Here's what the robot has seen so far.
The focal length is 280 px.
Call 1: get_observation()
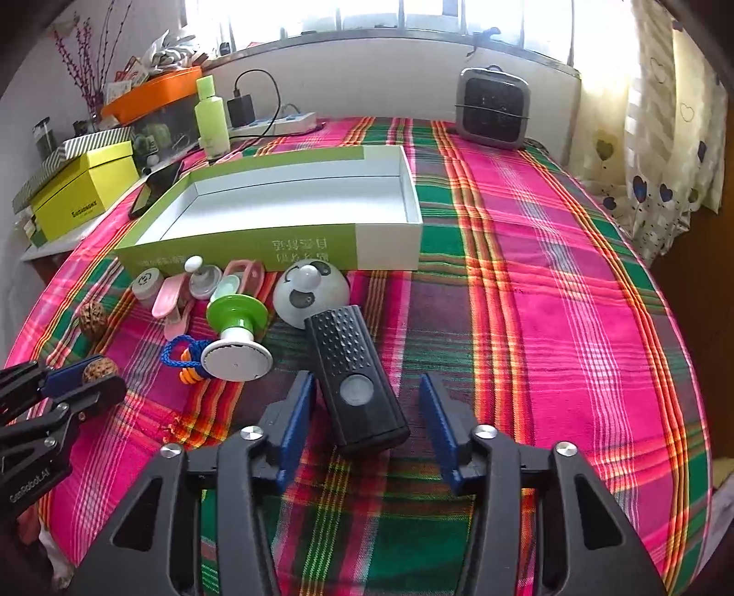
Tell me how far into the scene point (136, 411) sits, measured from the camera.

115mm

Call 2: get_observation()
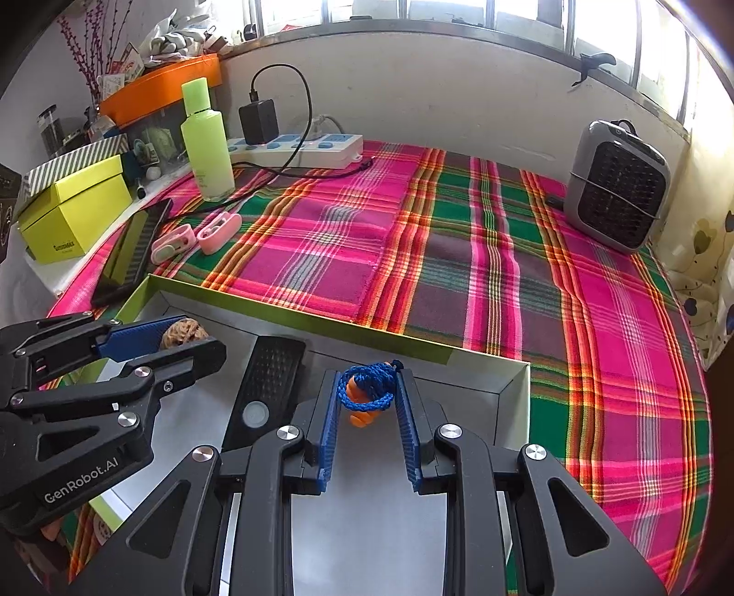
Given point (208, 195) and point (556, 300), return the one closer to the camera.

point (556, 300)

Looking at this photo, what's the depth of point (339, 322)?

128mm

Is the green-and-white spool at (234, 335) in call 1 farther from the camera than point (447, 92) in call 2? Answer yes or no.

no

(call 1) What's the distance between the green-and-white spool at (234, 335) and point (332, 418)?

56mm

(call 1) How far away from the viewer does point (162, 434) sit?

108mm

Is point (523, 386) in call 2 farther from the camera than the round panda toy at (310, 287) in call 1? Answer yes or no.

no

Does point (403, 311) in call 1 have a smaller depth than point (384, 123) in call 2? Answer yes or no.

yes

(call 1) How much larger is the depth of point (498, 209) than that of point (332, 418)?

130mm

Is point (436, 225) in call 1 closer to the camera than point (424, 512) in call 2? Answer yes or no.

no

